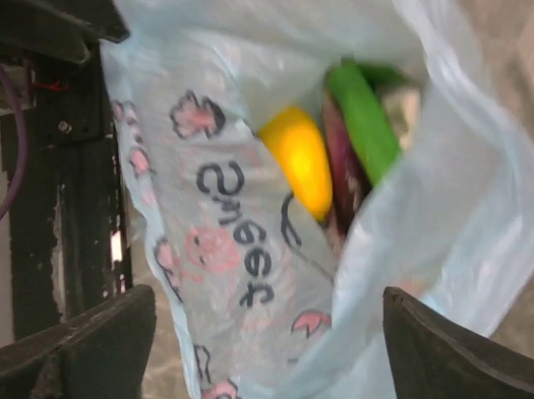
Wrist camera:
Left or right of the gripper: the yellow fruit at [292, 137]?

Right!

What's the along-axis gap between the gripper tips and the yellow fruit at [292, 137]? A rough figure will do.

0.23 meters or so.

